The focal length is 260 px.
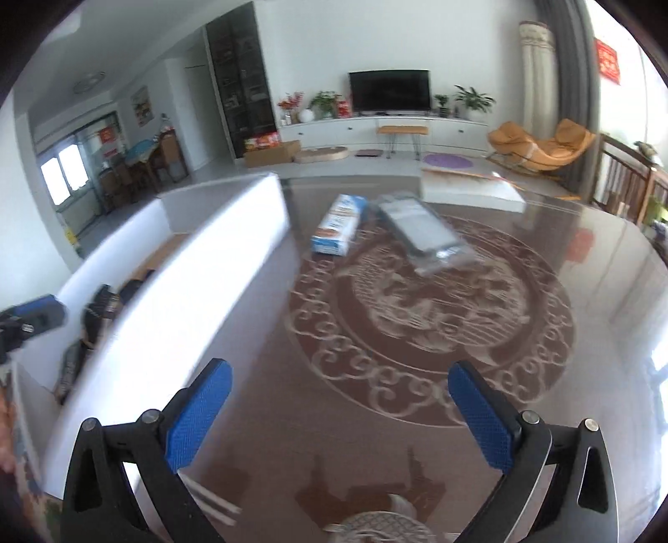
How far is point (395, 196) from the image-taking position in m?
0.419

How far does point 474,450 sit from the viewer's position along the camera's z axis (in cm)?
14.5

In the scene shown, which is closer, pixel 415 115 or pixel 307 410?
pixel 307 410

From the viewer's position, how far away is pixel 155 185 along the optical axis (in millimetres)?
3276

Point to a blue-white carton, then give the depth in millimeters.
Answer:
(338, 225), 351 millimeters

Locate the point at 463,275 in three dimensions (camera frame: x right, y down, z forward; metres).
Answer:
(0.150, -0.015, 0.284)

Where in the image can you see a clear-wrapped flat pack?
(430, 234)

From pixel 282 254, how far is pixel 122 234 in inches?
13.51

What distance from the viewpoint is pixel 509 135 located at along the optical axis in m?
1.487

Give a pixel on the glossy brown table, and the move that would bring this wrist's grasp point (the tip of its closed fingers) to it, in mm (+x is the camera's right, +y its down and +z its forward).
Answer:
(418, 334), offset (75, 8, 105)

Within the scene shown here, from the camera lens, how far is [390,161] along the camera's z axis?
7.317 feet

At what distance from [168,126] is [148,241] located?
14.815 ft

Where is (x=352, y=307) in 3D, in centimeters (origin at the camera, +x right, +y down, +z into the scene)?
(1.5, 2.1, 27.1)

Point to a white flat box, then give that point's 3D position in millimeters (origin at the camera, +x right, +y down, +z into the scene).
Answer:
[472, 190], at (248, -181, 407)

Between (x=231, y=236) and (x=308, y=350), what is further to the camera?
(x=231, y=236)

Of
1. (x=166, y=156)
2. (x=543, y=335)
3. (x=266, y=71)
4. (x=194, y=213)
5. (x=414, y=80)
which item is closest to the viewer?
(x=543, y=335)

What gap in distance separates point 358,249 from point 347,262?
0.100ft

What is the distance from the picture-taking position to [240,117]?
2.714 metres

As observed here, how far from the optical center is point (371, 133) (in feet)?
8.002

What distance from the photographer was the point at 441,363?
20.8 cm

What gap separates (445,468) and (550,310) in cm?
21.3
